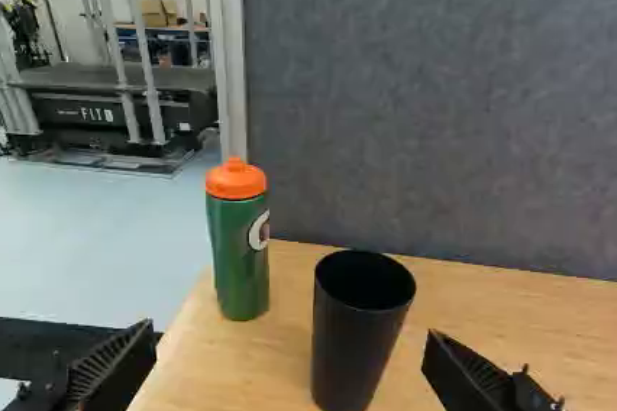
[request] How far should the jaws open to grab the green bottle near [241, 249]?
[reply] 7.0 centimetres.
[request] Please tell me whether the black cup near [355, 345] or the wooden table near [506, 345] is farther from the camera.
[reply] The wooden table.
